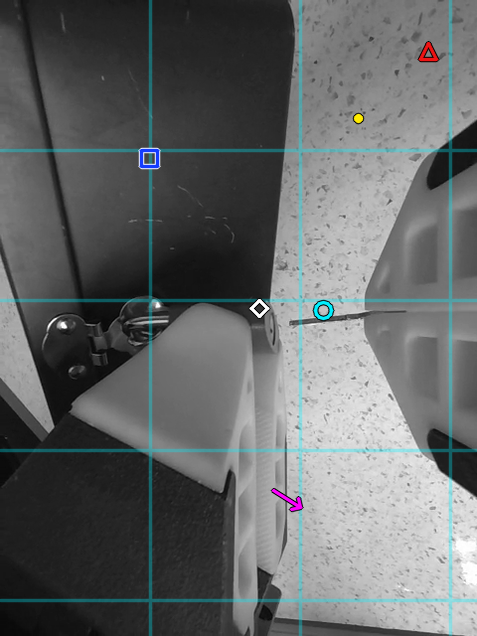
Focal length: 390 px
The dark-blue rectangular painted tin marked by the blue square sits 3.7 inches from the camera.
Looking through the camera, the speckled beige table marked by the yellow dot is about 6.2 inches away.
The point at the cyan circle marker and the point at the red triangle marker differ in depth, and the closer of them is the point at the red triangle marker.
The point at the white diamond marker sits 3.8 inches from the camera.
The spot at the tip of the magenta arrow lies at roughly 11.9 inches from the camera.
